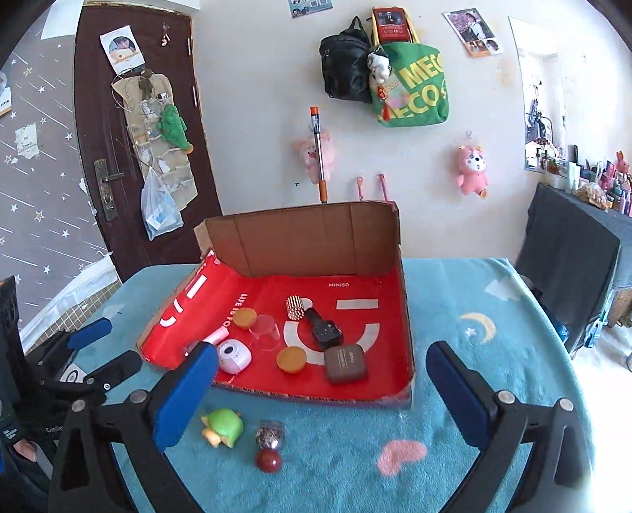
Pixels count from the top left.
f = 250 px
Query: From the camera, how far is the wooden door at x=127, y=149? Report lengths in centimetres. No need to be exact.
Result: 80 cm
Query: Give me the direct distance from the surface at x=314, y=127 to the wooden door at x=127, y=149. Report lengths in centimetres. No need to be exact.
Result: 85 cm
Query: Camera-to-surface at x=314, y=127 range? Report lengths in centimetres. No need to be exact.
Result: 103 cm
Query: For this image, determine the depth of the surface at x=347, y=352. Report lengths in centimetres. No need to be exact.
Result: 28 cm
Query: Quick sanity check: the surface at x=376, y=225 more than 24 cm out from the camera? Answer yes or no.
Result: Yes
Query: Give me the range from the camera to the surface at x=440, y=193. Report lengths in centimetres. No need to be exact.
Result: 112 cm
